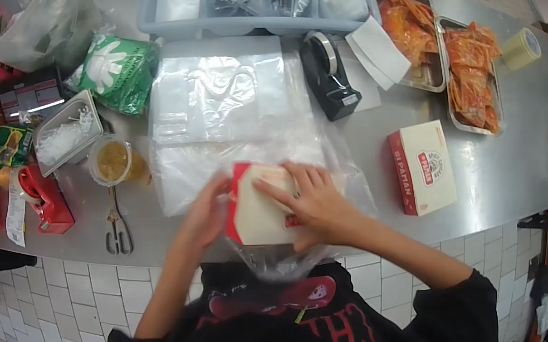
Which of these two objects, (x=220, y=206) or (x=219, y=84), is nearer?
(x=220, y=206)

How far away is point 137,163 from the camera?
541 millimetres

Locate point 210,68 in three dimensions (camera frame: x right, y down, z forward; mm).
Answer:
(-125, -200, 515)

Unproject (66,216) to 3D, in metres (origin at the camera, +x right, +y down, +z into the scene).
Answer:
(-0.456, 0.112, 0.490)

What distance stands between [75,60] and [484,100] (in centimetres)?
98.5

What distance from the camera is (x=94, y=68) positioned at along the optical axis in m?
0.48

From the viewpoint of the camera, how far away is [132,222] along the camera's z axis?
51.5cm

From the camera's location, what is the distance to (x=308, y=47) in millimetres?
493

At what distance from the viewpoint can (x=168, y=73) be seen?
0.51m

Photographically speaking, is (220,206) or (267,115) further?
(267,115)

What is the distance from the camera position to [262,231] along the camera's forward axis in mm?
363

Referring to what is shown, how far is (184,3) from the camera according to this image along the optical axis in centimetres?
52.5

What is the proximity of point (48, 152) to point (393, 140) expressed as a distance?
71.2cm

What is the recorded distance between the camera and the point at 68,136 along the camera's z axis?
0.43 meters

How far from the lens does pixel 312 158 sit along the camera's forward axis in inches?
20.31

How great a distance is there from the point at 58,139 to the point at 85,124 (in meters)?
0.09

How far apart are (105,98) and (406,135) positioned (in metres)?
0.60

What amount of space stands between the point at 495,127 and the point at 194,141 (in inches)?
27.62

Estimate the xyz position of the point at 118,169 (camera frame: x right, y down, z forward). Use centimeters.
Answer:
(-27.5, 0.1, 44.4)

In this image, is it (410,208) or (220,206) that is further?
(410,208)

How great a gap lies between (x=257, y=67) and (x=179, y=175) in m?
0.26
